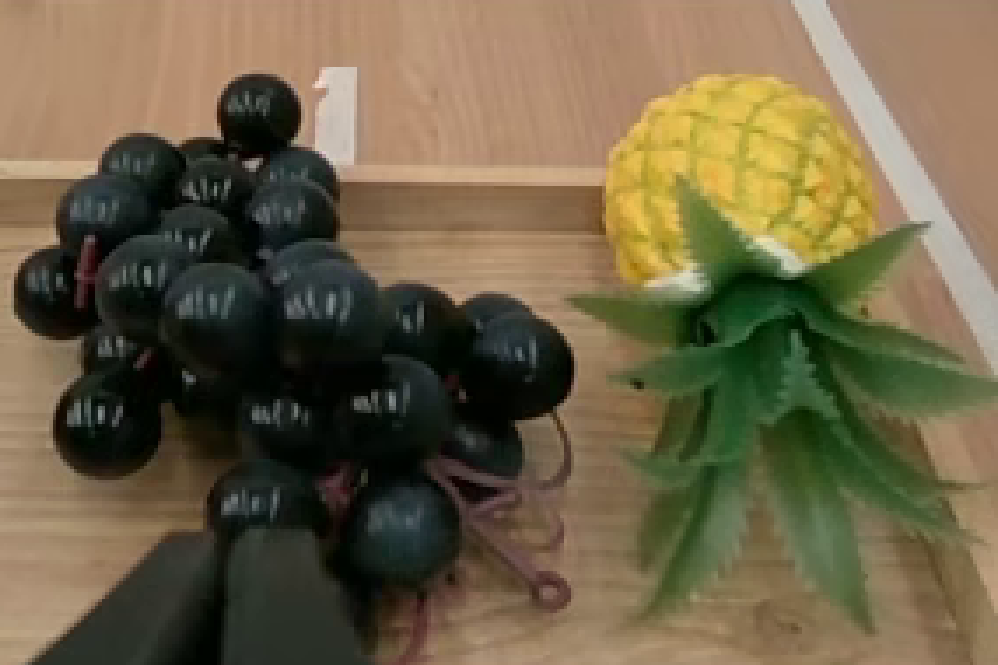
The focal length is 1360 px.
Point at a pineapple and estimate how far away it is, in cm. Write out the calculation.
Pixel: (744, 239)
Edge pixels: (732, 78), (871, 627)
Apparent size = √((871 - 732)² + (627 - 78)²) = 566 px
Real size ≈ 11.6 cm
Distance = focal length · real size / apparent size = 1360 · 11.6 / 566 = 27.9 cm
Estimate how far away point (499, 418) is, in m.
0.258
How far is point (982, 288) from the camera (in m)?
0.343
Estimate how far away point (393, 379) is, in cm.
23.6
